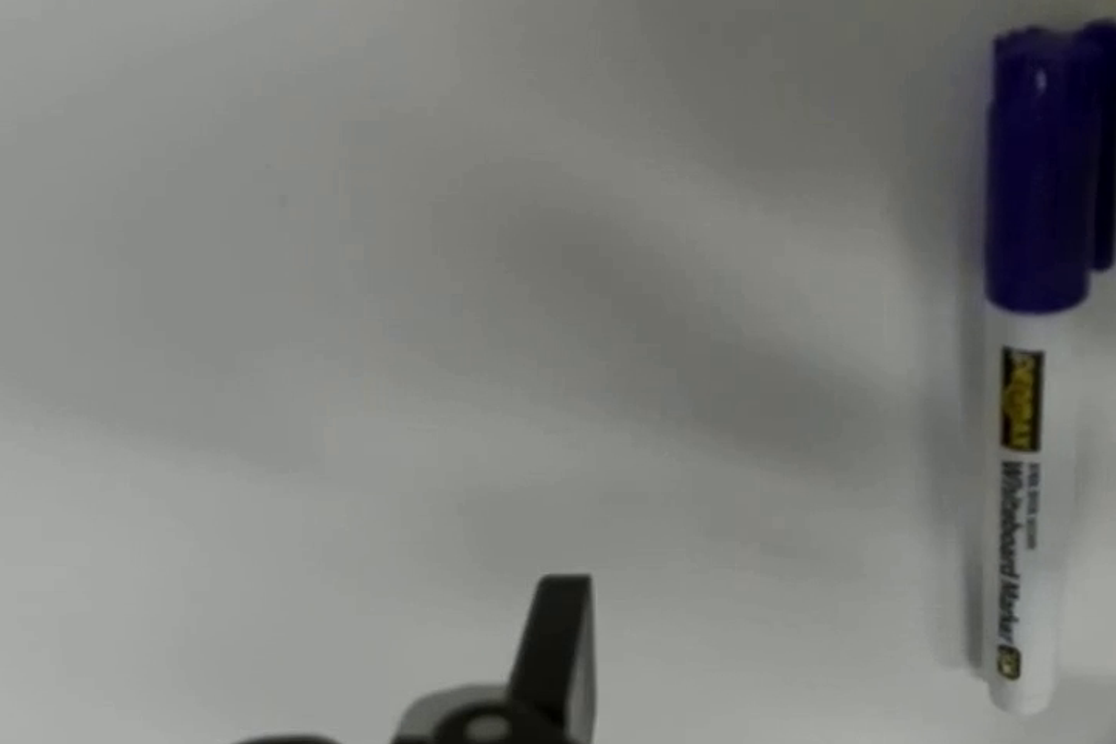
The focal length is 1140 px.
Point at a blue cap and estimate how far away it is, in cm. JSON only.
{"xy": [1061, 71], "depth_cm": 15.1}
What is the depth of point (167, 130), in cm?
16.5
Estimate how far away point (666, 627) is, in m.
0.23
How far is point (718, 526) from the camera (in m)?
0.21
